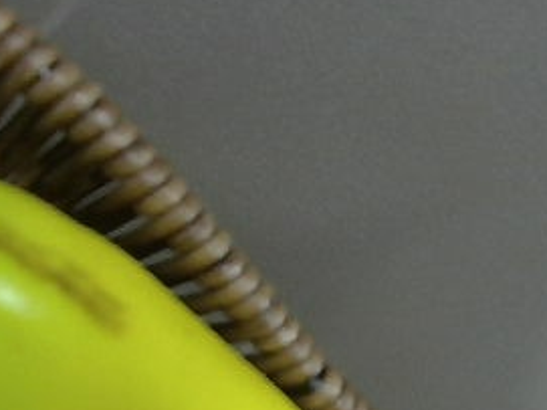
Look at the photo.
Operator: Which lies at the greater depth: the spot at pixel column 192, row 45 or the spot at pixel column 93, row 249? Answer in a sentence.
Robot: The spot at pixel column 192, row 45 is farther.
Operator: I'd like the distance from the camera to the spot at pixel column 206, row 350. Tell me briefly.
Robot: Roughly 4.7 in from the viewpoint.
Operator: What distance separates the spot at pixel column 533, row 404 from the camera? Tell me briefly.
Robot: About 7.5 in.
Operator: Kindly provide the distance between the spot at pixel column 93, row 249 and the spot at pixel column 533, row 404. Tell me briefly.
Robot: 4.4 in
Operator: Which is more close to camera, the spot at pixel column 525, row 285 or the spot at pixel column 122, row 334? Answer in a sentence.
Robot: The spot at pixel column 122, row 334 sits closer.
